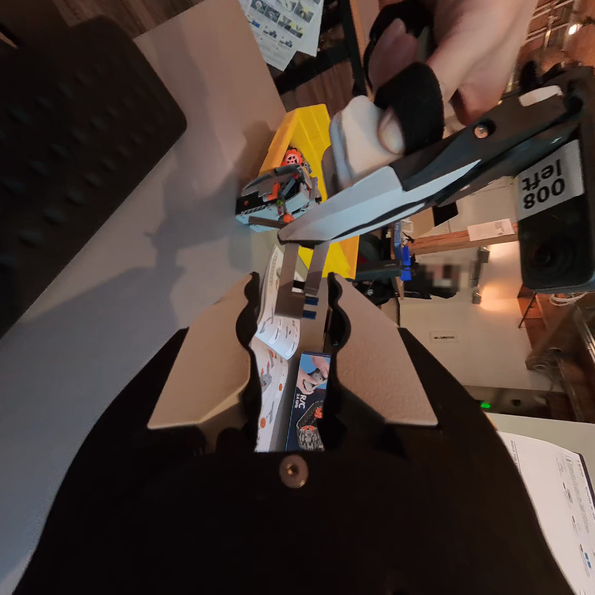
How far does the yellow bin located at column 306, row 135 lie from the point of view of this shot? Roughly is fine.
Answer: 20 inches
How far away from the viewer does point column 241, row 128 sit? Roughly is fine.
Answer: 16 inches
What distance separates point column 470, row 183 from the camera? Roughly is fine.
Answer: 6 inches
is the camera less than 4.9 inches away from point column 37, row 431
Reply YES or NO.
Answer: NO
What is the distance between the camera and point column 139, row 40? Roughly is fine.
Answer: 10 inches
